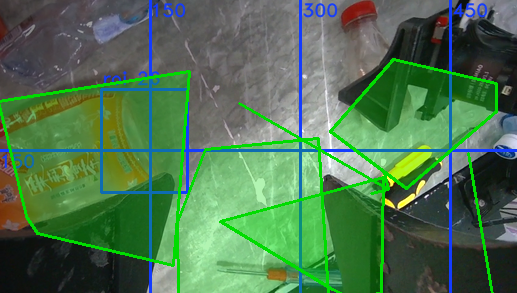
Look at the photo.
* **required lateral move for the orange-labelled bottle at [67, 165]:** left
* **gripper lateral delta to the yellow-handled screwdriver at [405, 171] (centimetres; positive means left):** -20
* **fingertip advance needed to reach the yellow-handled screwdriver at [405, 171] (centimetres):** 12
